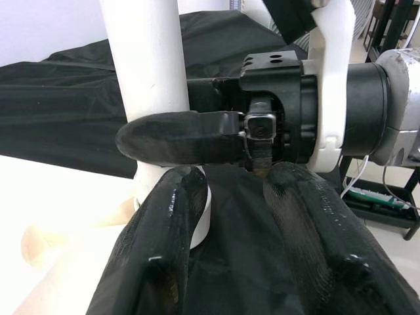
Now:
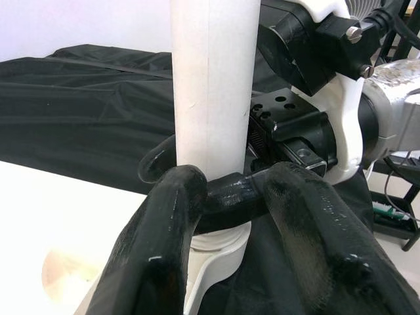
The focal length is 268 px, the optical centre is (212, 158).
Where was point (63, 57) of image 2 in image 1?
[58, 60]
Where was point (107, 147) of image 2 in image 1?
[93, 139]
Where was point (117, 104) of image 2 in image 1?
[105, 101]
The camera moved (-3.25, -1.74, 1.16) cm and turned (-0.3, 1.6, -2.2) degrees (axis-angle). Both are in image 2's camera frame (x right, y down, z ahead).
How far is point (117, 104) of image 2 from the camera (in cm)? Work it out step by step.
In image 1: (105, 101)
Lens distortion: small
Corrected for the turn = (105, 101) rotated by (0.3, -1.6, 2.2) degrees = (98, 95)
Disparity in x = 98 − 117 = -19 px
Pixels from centre = 98 − 212 = -114 px
Depth = (focal length × move right − pixels from centre × move ahead) ÷ disparity = (268 × (-3.25) − (-114) × 1.16) ÷ (-19) = (-871 − (-132.24)) ÷ (-19) = -738.76 ÷ (-19) = 38.9 cm
